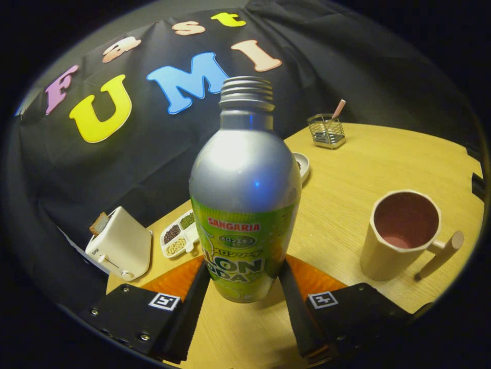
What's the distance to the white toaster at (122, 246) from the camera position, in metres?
0.272
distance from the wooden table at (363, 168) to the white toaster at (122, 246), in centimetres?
58.4
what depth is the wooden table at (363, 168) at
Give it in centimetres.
30.0
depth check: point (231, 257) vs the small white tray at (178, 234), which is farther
small white tray at (178, 234)
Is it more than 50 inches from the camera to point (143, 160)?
no
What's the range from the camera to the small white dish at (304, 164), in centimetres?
39.7
